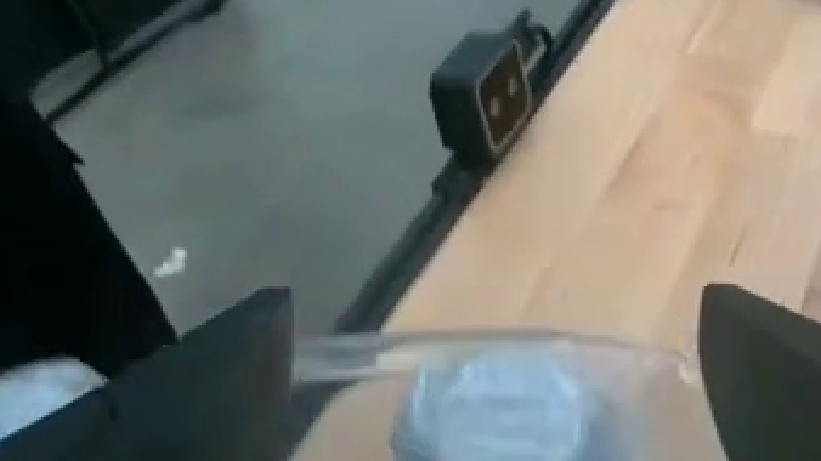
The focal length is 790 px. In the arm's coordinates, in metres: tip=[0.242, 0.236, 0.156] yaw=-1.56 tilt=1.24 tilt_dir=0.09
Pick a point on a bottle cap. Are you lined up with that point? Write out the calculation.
Bottle cap: pixel (487, 418)
Spot straight below the gripper: (507, 332)
Error right in the image ~ -0.003 m
Error up in the image ~ -0.013 m
Image right, in the arm's axes = (cos(yaw), sin(yaw)) = (cos(-1.56), sin(-1.56)) = (0.011, -1.000)
Image up, in the arm's axes = (-sin(yaw), cos(yaw)) = (1.000, 0.011)
Move = error right * image right + error up * image up = -0.003 * (0.011, -1.000) + (-0.013) * (1.000, 0.011) = (-0.013, 0.003) m
New position = tip + move = (0.242, 0.236) + (-0.013, 0.003) = (0.229, 0.239) m
Length of the move = sqrt((-0.013)**2 + 0.003**2) = 0.013 m
Lined up (within 0.02 m)? 0.013 < 0.02, so yes
